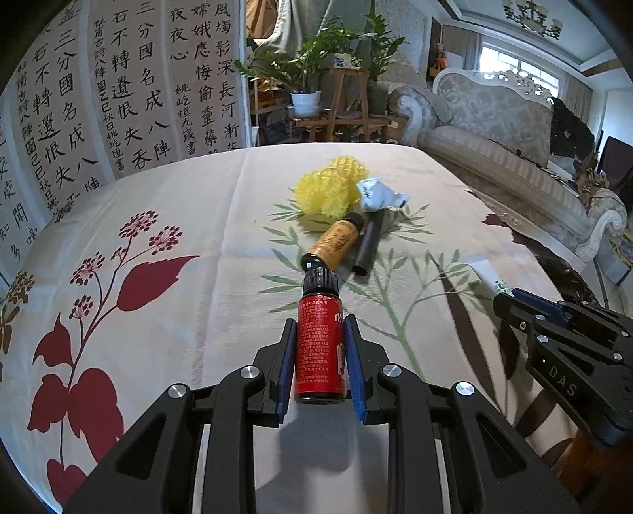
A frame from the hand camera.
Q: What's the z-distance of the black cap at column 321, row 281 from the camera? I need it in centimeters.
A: 12.7 cm
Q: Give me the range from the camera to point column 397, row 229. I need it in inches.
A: 8.9 in
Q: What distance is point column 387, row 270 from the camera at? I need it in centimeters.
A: 18.9 cm
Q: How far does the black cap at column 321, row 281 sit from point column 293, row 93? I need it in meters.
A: 1.245 m
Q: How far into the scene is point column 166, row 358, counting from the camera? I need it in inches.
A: 5.0 in
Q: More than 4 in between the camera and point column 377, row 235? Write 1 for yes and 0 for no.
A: 1
